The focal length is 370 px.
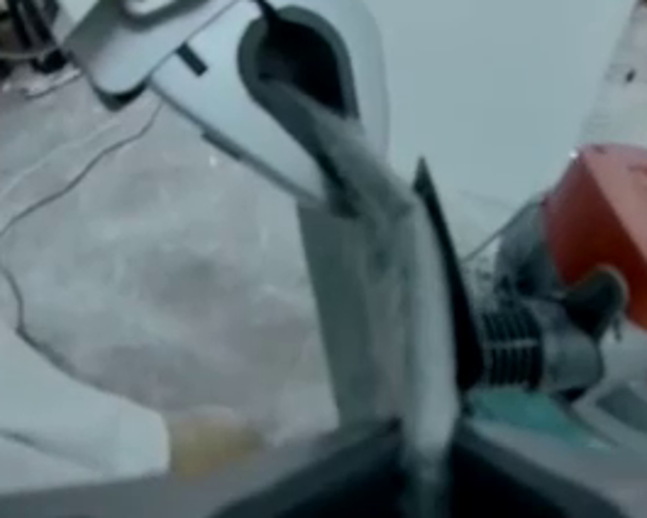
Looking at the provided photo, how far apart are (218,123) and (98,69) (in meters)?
0.05

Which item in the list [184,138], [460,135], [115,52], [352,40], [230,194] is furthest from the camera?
[184,138]

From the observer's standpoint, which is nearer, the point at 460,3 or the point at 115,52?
the point at 115,52

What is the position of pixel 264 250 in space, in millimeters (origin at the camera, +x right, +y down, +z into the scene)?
(-120, -17, 767)

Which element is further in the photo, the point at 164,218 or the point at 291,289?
the point at 164,218

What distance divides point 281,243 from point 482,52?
553mm

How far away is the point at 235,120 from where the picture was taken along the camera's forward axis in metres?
0.14

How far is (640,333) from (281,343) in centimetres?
54.5

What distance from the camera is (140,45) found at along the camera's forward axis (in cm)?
12.1

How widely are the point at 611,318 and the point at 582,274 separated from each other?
50 millimetres

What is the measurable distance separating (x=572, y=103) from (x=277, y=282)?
2.271 ft

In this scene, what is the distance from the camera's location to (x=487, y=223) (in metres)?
0.79

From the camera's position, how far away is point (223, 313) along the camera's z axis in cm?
68.2

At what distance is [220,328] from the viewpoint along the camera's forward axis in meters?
0.67

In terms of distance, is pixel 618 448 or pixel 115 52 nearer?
pixel 115 52

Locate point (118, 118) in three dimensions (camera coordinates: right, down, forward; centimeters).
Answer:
(-69.8, -44.8, 116.5)

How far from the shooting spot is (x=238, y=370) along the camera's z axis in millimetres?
613

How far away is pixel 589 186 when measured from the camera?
0.20 metres

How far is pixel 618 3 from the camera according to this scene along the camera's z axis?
16.13 inches

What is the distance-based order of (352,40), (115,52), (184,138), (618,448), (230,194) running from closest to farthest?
(115,52), (352,40), (618,448), (230,194), (184,138)

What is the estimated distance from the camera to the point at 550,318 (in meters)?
0.19

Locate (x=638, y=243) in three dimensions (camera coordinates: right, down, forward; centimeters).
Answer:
(18.0, -0.8, 16.1)

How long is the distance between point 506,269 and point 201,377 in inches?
20.28
